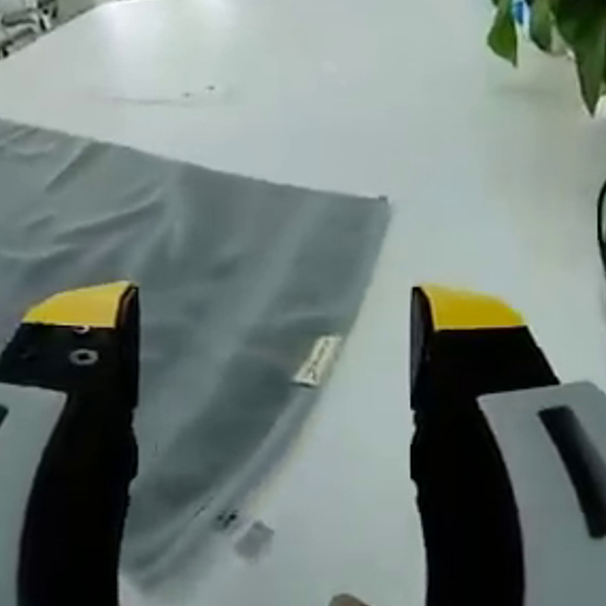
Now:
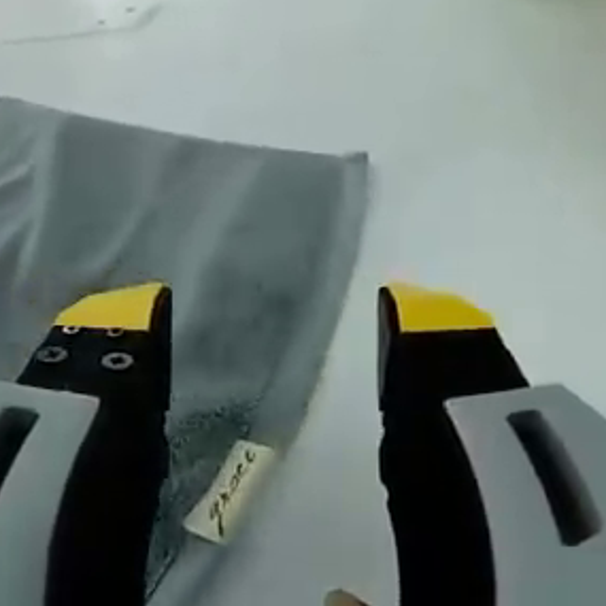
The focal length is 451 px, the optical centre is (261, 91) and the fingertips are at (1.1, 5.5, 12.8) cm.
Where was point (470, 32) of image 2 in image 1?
[459, 123]
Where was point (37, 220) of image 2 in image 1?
[176, 232]
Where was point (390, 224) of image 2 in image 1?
[398, 245]
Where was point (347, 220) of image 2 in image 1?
[372, 242]
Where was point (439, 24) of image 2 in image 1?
[439, 116]
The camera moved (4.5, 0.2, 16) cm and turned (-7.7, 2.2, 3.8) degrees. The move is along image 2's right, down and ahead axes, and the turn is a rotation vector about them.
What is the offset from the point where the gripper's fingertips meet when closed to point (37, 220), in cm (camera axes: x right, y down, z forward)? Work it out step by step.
In image 1: (176, 232)
Lens distortion: too large to triangulate
Depth by eye: about 23.1 cm
Right of the camera: about -13.0 cm
Down from the camera: about 7.5 cm
Offset = (right, down, depth) - fingertips = (-13.0, 7.5, 23.1) - (1.1, 5.5, 12.8) = (-14.1, 2.0, 10.3) cm
Between the fingers? no
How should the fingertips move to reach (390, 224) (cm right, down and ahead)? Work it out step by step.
In image 1: (398, 245)
Lens distortion: too large to triangulate
Depth by eye: about 18.5 cm
Right of the camera: about 5.6 cm
Down from the camera: about 5.8 cm
Offset = (right, down, depth) - fingertips = (5.6, 5.8, 18.5) - (1.1, 5.5, 12.8) = (4.5, 0.3, 5.7) cm
Between the fingers? no
